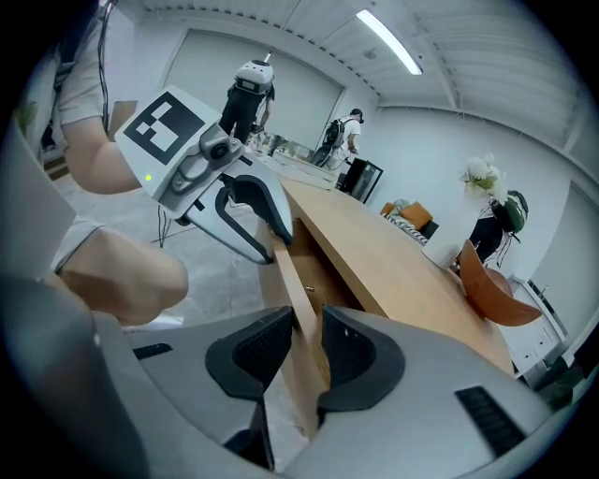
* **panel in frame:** Yes
